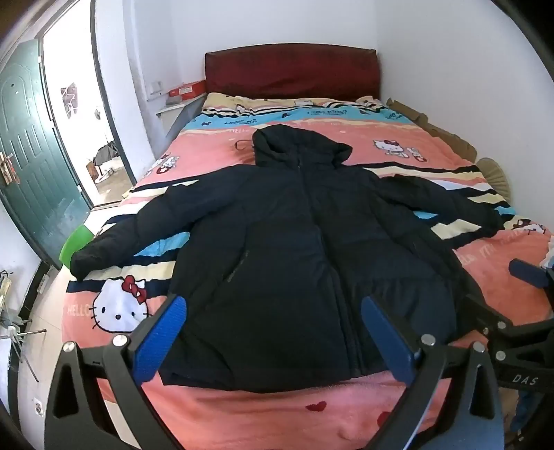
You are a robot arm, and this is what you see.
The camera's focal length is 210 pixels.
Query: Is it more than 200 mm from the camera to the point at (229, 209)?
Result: yes
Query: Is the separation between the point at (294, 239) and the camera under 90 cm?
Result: yes
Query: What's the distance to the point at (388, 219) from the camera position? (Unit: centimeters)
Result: roughly 41.1 cm
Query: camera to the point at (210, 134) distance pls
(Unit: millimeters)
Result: roughly 1005 mm
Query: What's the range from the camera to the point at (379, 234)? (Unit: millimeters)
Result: roughly 372 mm
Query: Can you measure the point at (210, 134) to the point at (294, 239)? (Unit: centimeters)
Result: roughly 90.4 cm
